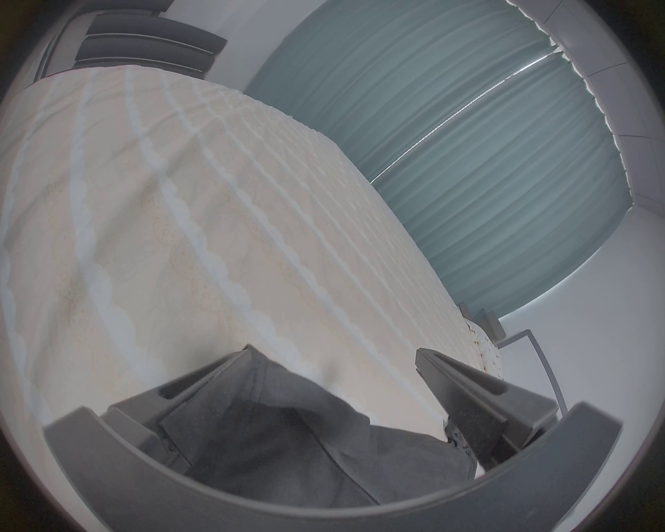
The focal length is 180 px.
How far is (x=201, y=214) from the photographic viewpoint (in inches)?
5.19

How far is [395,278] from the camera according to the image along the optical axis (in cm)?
38.8

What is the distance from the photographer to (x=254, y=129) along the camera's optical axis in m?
0.300

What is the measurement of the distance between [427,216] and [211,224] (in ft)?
4.724

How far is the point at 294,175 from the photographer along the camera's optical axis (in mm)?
306

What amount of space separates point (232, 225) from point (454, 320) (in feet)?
3.156

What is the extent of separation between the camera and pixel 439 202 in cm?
118.0

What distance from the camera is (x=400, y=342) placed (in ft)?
0.864

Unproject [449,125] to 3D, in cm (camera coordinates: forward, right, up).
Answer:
(92.6, 83.4, 99.5)

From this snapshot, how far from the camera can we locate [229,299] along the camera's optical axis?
0.119 metres

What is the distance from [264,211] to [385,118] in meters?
1.419

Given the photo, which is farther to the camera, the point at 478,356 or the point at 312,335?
the point at 478,356

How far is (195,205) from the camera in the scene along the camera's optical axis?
0.131 meters

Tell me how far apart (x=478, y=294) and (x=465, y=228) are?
0.660 meters

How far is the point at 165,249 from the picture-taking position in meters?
0.097

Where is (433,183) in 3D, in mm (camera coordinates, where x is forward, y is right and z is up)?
(1142, 752, 606)

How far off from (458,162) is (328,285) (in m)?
1.439

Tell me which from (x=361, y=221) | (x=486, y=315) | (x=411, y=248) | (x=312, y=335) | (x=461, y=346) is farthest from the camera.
(x=486, y=315)

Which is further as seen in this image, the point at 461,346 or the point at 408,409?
the point at 461,346

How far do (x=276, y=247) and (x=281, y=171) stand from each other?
0.172 metres

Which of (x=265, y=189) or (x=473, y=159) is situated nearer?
(x=265, y=189)

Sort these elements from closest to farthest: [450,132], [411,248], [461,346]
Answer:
1. [461,346]
2. [411,248]
3. [450,132]

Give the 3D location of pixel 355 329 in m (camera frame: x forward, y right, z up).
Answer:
(0.205, 0.029, -0.075)
